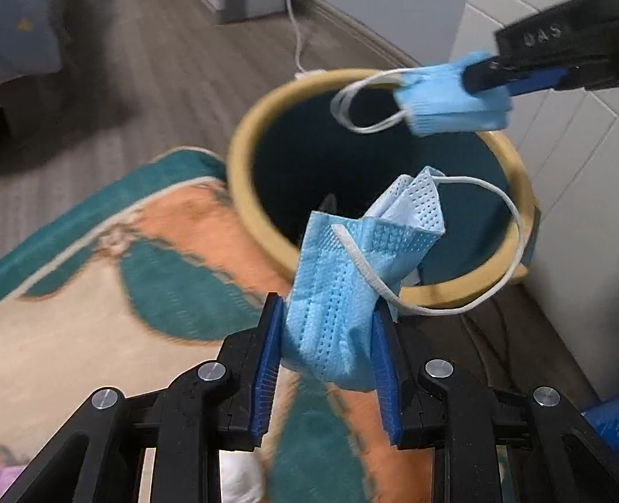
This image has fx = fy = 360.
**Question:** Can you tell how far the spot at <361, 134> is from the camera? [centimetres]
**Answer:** 38.7 cm

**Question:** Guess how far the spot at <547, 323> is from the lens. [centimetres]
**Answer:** 47.4 cm

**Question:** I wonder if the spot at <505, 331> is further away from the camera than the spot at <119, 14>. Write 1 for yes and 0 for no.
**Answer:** 0

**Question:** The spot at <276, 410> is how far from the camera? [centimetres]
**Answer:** 20.2 cm

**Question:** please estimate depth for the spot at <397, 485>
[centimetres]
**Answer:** 17.7 cm

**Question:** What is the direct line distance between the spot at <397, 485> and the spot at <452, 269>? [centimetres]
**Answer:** 27.2 cm

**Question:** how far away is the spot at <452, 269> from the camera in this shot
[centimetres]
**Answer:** 39.3 cm

